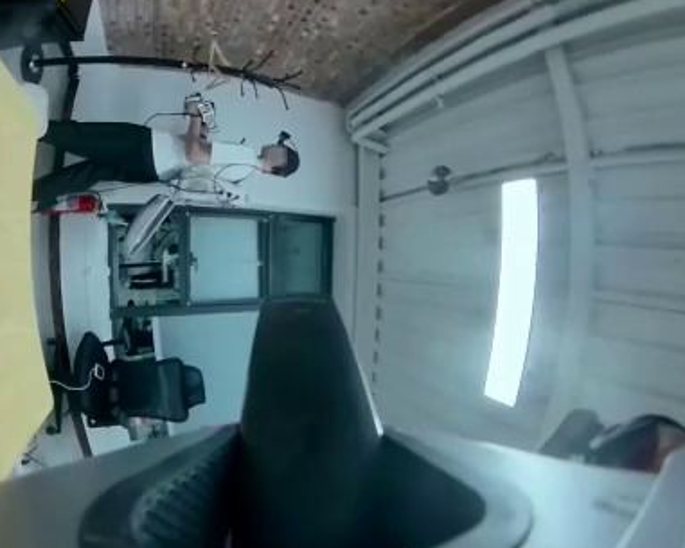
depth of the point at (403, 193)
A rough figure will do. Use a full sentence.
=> The picture puts the point at (403, 193) at a depth of 2.5 m.
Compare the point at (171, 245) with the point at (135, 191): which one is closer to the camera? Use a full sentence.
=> The point at (171, 245) and the point at (135, 191) differ in depth, and the closer of them is the point at (135, 191).
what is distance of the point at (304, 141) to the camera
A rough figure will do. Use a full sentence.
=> From the lens, the point at (304, 141) is about 2.5 m away.
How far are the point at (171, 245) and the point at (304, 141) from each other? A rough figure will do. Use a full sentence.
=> A straight line from the point at (171, 245) to the point at (304, 141) would be 1.6 m long.
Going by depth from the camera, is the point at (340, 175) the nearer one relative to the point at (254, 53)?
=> No.
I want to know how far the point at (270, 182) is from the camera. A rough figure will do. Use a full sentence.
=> Along the camera's viewing axis, the point at (270, 182) is 2.3 m out.
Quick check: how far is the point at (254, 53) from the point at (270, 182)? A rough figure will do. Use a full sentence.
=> The point at (254, 53) and the point at (270, 182) sit about 1.1 m from each other.
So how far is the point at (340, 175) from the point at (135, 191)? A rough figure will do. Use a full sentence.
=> The real-world distance between the point at (340, 175) and the point at (135, 191) is approximately 1.9 m.
